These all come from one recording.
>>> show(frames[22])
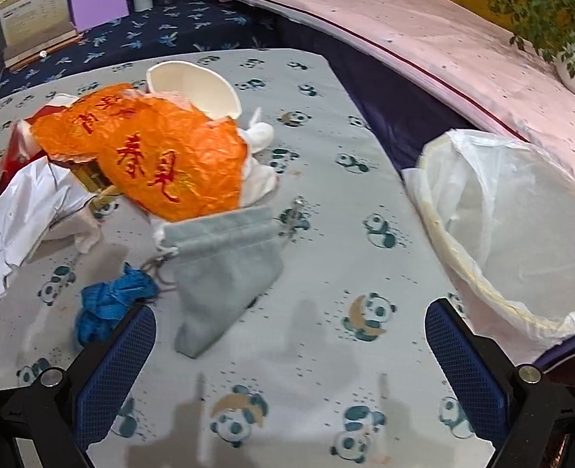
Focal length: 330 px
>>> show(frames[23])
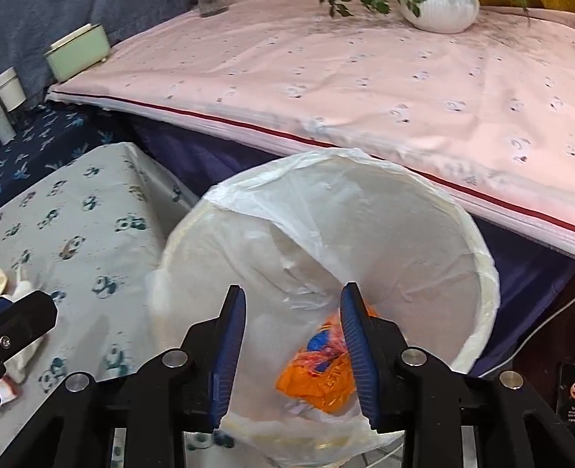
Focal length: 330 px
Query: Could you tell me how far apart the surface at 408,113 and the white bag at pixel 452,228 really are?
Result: approximately 13.3 centimeters
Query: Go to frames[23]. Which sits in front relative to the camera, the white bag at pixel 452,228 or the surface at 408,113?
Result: the white bag at pixel 452,228
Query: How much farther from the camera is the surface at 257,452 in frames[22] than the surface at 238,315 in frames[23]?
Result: 4.6 centimeters
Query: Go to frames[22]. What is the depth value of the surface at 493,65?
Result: approximately 46.4 centimeters
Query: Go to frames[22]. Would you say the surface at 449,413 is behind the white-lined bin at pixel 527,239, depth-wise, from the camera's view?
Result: nope
